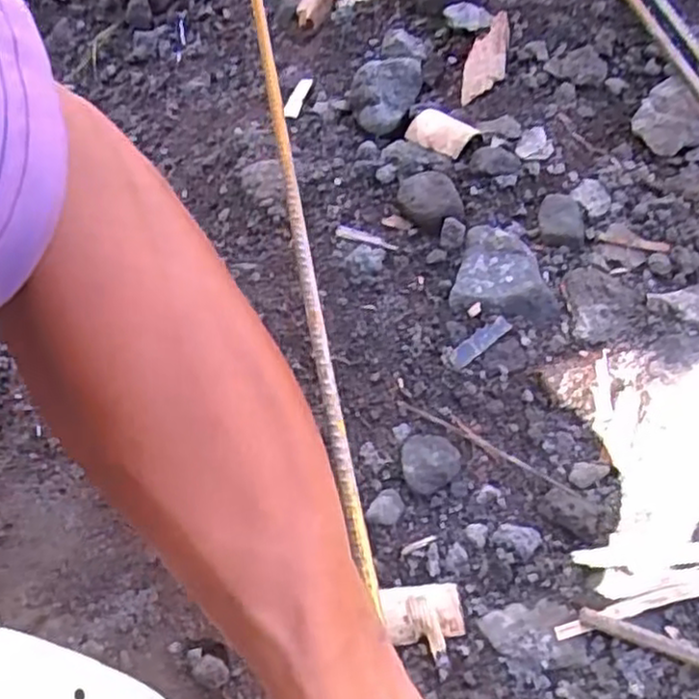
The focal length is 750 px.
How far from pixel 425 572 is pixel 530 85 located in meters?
0.472

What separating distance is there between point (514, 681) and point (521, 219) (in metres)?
0.361

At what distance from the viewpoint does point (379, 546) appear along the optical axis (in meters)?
0.507

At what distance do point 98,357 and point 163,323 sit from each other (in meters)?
0.021

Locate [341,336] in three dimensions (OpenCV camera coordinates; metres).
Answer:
(-0.007, -0.010, 0.593)

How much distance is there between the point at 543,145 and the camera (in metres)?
0.666

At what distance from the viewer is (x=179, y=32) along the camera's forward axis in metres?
0.957

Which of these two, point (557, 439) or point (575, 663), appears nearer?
point (575, 663)

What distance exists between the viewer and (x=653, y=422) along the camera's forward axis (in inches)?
20.88

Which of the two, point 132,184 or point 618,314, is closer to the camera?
point 132,184

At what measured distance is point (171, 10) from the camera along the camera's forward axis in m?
0.978

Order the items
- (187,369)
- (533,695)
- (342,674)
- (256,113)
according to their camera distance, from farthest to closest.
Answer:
(256,113), (533,695), (342,674), (187,369)

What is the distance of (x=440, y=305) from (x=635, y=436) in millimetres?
175

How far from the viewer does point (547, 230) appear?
0.608 metres

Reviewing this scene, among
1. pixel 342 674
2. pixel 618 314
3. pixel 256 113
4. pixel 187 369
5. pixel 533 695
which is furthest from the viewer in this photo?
pixel 256 113

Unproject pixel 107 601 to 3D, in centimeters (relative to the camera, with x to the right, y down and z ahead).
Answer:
(-16.4, 17.0, 50.5)

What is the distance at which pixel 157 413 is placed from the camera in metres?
0.221

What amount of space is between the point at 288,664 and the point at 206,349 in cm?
10.8

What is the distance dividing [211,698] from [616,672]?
0.815ft

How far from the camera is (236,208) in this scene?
692mm

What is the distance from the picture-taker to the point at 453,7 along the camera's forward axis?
0.758 metres

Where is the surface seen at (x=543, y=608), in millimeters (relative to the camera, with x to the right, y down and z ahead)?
(124, 166, 478)
